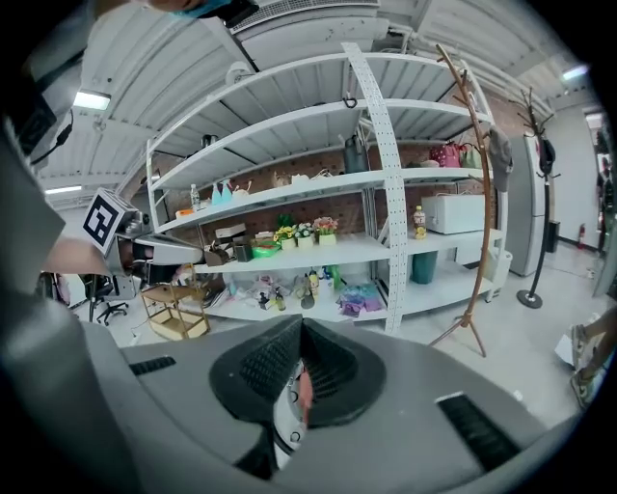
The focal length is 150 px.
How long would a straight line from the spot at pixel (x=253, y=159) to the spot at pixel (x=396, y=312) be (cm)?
167.7

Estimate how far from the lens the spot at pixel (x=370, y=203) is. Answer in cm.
121.4

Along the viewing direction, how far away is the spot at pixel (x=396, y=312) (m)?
0.834

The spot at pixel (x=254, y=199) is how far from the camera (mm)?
802

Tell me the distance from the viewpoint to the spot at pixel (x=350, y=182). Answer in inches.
27.3

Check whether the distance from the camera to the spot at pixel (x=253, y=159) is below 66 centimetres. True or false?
false

